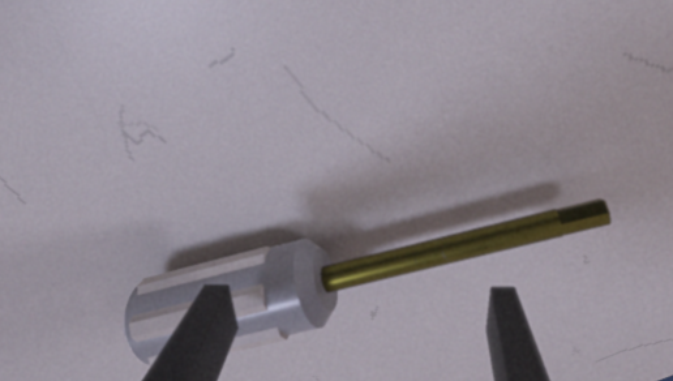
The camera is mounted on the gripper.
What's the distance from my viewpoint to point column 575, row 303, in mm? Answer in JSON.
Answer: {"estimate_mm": 125}
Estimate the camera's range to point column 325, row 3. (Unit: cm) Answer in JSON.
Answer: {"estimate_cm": 9.0}
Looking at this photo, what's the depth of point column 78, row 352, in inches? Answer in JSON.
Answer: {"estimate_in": 6.1}
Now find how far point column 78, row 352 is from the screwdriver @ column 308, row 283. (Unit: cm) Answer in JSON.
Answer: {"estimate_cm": 8.4}
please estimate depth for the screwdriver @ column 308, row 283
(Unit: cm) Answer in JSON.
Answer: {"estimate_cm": 10.7}
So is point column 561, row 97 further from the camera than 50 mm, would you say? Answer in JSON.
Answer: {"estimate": true}
